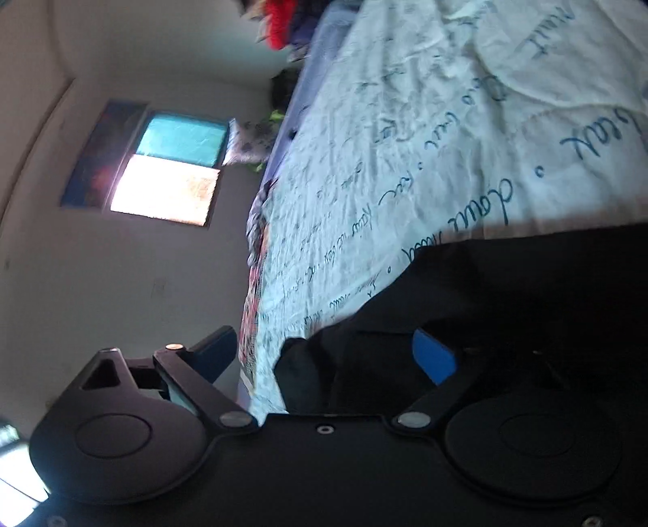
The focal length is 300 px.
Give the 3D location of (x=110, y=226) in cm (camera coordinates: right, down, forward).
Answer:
(-236.7, -46.9, 260.6)

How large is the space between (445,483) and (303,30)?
2072 millimetres

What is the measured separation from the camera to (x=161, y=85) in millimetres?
2720

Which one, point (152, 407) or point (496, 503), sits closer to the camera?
point (496, 503)

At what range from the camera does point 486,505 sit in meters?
0.034

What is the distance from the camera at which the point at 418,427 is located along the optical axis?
56mm

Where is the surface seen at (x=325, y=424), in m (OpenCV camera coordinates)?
(-0.001, 0.034, 0.061)

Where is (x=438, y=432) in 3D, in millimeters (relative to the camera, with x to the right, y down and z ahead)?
(24, 36, 57)

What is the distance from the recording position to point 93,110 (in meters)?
2.521

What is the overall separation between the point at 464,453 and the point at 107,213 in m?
3.612

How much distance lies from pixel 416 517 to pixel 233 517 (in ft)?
0.095

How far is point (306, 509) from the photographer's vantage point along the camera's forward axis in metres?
0.037

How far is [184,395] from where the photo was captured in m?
0.066

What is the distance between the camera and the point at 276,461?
0.155 feet

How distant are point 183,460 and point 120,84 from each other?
4.397 meters

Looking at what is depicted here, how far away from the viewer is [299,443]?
5.3cm

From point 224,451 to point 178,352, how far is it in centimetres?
5.3

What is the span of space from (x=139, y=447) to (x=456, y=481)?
6.1cm

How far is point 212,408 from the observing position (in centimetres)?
6.1

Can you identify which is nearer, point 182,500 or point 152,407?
point 182,500
